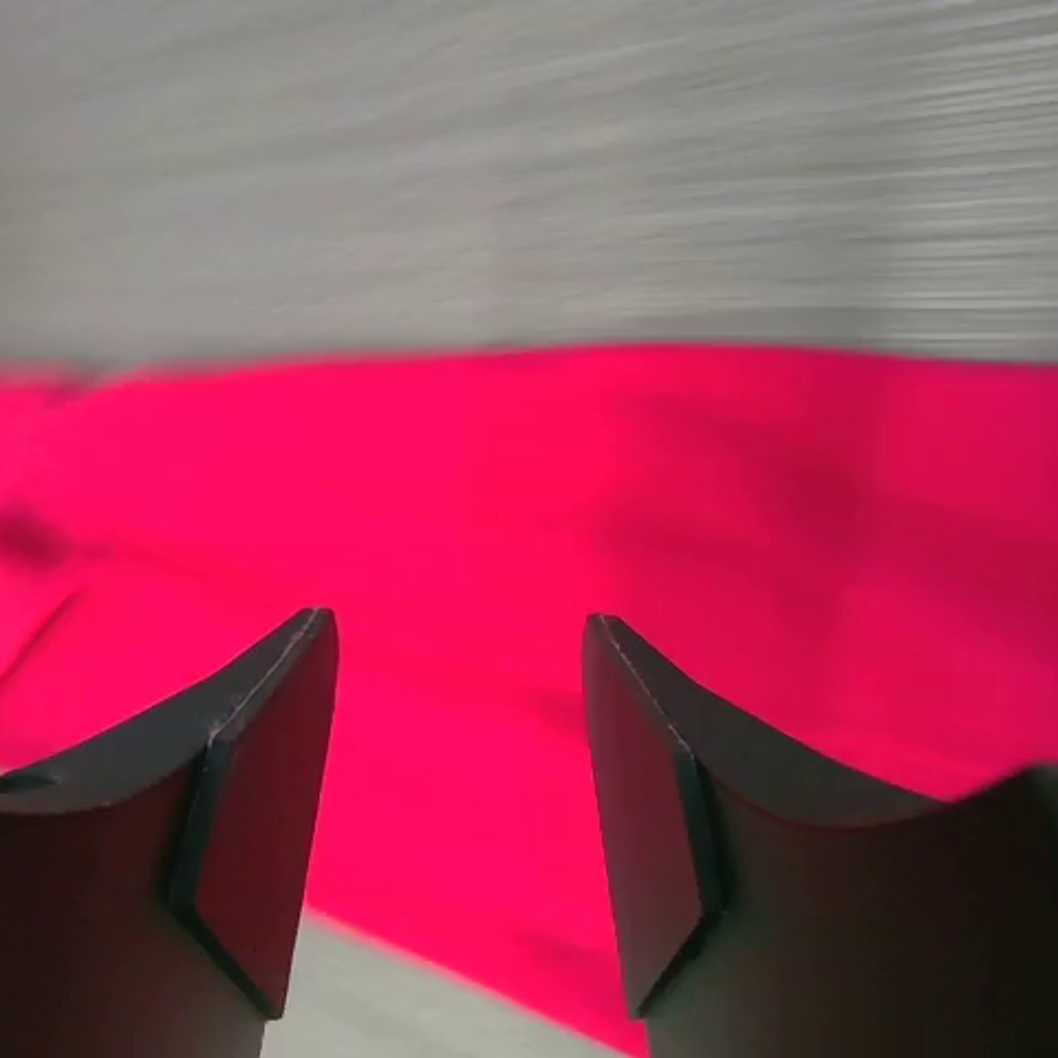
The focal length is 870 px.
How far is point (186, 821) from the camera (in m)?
0.07
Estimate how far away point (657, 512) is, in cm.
22.6
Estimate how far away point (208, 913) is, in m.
0.08
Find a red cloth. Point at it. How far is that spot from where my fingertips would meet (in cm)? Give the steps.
Where the fingertips would meet: pixel (454, 632), depth ~ 14.9 cm
Red cloth: pixel (904, 556), depth ~ 19.6 cm
Forward = object depth - fingertip depth = 19.6 - 14.9 = 4.7 cm
Right of the fingertips ~ 10.2 cm
Down from the fingertips ~ -1.1 cm
Straight-line distance = sqrt(forward**2 + right**2 + down**2) = sqrt(4.7**2 + 10.2**2 + (-1.1)**2) = 11.3 cm
